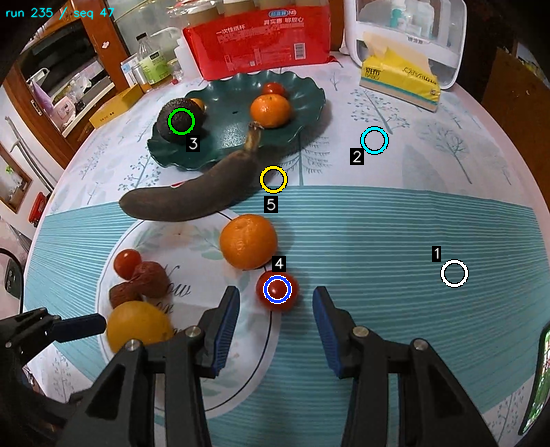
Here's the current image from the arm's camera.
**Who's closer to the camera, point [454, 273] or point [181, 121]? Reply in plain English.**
Going with point [454, 273].

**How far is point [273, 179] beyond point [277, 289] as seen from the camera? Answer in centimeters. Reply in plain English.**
6.7 centimetres more distance.

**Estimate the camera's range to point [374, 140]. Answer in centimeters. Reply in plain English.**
Approximately 20.1 centimetres.

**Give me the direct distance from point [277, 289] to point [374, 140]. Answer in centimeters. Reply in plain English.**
Around 19.6 centimetres, point to point.

